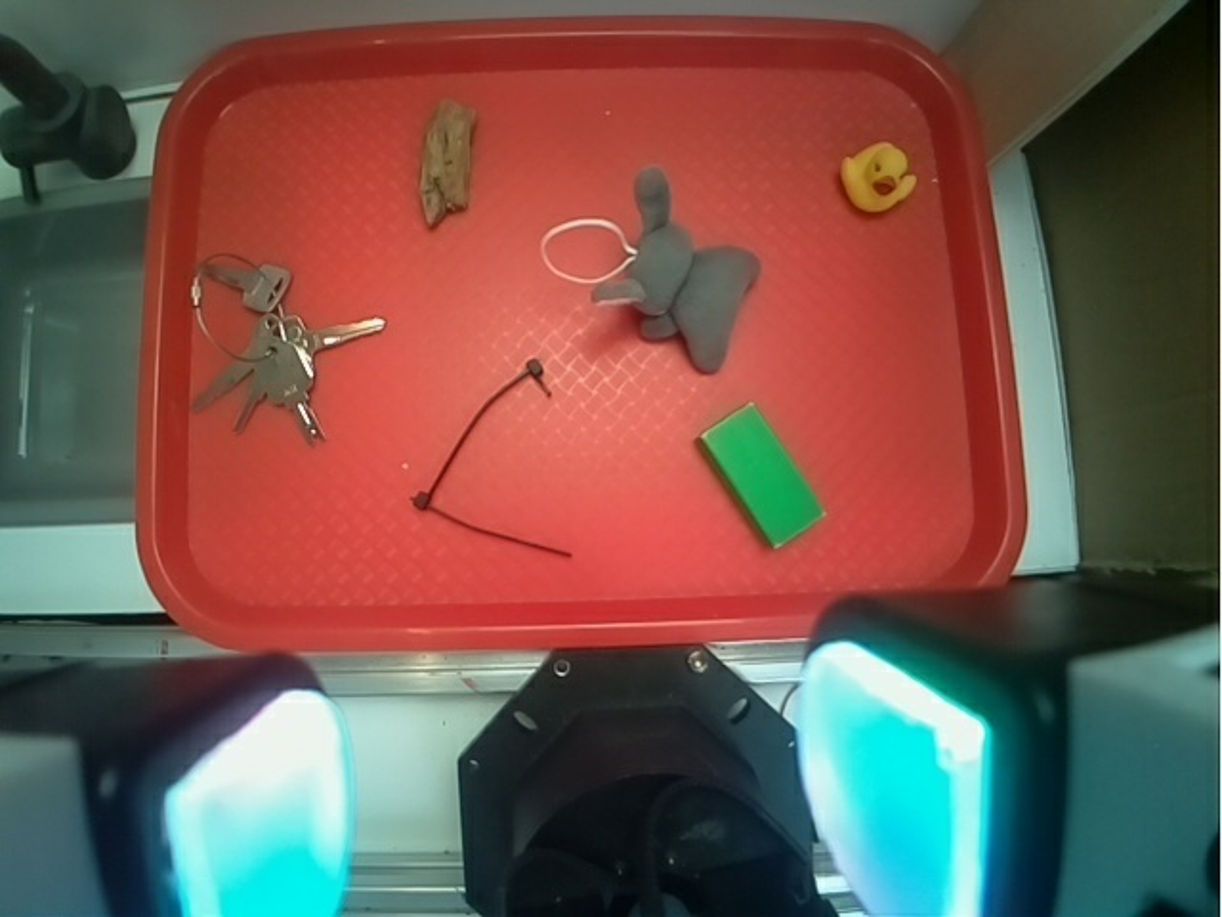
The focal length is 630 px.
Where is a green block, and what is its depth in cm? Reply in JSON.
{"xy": [762, 474], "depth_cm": 28.7}
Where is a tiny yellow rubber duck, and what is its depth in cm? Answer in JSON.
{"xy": [879, 178], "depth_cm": 30.0}
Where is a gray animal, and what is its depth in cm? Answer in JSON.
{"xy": [692, 289], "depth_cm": 27.3}
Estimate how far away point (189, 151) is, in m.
0.301
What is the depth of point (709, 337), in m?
0.282
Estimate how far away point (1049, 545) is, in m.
0.304
